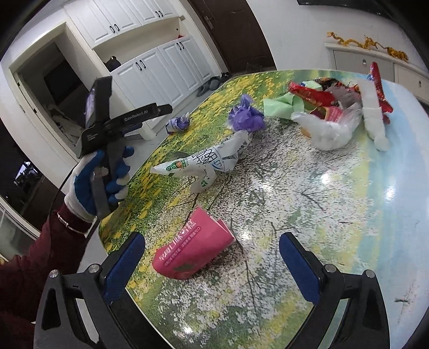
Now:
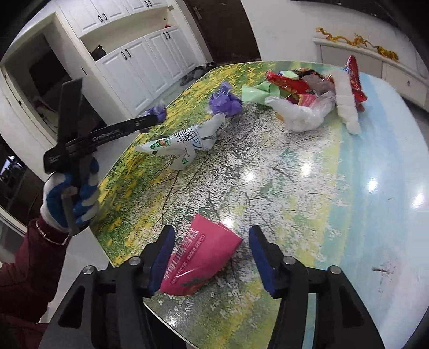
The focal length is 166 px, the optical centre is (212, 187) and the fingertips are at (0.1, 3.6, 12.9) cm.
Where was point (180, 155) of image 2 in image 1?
[199, 176]
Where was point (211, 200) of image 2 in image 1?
[233, 229]
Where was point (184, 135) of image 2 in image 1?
[203, 157]
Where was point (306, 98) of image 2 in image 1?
[333, 111]
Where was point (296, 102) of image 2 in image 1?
[323, 116]
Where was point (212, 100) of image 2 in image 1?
[232, 114]
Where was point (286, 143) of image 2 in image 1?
[313, 164]
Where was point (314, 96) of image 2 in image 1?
[339, 109]
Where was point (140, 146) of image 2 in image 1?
[155, 167]
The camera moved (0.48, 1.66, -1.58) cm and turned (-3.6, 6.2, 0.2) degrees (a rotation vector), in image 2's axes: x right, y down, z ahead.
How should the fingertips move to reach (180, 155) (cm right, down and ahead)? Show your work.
Match in image 1: (199, 176)
Lens distortion: too large to triangulate
Depth ≈ 19.3 cm
Right of the camera = (x - centre x) · depth / focal length = (180 - 212) · 19.3 / 166 = -3.7 cm
Down from the camera = (y - centre y) · depth / focal length = (155 - 187) · 19.3 / 166 = -3.7 cm
Offset = (right, down, depth) - fingertips = (-3.7, -3.7, 19.3) - (0.1, 3.6, 12.9) = (-3.8, -7.3, 6.4) cm
Is that point where the fingertips would close? no
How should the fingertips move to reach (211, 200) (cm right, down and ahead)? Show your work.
Match in image 1: (233, 229)
Lens distortion: small
With the camera's turn undone = (233, 229) rotated by (3.6, -6.2, -0.2) degrees = (215, 218)
Shift in y = 218 - 200 = 18 px
Pixels from centre = 218 - 187 = 31 px
Depth = (focal length · move down - pixels from centre · move ahead) / shift = (166 · 1.66 - 31 · (-1.58)) / 18 = (275.56 - (-48.98)) / 18 = 324.54 / 18 = 18.0 cm
Right of the camera = (x - centre x) · depth / focal length = (211 - 212) · 18.0 / 166 = -0.1 cm
Down from the camera = (y - centre y) · depth / focal length = (200 - 187) · 18.0 / 166 = 1.4 cm
Offset = (right, down, depth) - fingertips = (-0.1, 1.4, 18.0) - (0.1, 3.6, 12.9) = (-0.2, -2.2, 5.1) cm
Is that point where the fingertips would close? no
